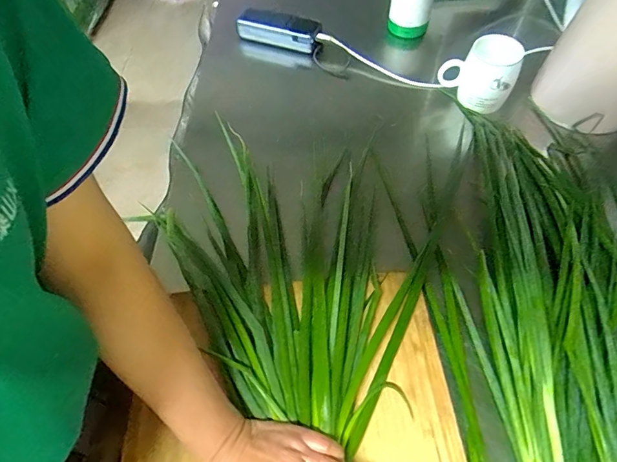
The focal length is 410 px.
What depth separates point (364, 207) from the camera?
0.665 m

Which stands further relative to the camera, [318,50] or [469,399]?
[318,50]

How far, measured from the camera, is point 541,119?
671 millimetres

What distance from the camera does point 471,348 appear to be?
1.575 feet

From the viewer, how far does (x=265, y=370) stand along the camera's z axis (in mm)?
440

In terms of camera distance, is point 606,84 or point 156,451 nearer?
point 156,451

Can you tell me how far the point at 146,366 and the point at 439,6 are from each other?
0.959m

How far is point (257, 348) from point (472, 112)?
0.523 metres

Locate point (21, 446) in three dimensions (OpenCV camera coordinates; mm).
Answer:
(-145, 109, 208)

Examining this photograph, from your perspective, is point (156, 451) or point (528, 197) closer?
point (156, 451)

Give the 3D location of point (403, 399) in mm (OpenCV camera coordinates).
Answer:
(100, 178, 436)

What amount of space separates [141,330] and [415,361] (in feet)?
0.961

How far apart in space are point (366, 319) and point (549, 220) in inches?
11.90

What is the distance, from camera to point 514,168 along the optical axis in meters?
0.618

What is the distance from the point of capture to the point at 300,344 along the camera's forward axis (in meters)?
0.456

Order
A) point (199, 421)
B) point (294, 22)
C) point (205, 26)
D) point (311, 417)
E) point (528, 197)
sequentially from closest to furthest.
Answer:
point (199, 421) → point (311, 417) → point (528, 197) → point (294, 22) → point (205, 26)

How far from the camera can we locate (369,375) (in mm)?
450

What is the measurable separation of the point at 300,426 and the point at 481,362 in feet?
0.725

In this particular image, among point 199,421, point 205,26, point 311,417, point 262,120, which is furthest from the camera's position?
point 262,120

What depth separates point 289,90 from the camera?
1330 millimetres

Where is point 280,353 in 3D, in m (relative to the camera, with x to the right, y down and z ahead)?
(-0.031, 0.134, 0.452)

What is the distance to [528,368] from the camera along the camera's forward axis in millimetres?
429

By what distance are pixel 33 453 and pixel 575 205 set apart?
0.623 meters
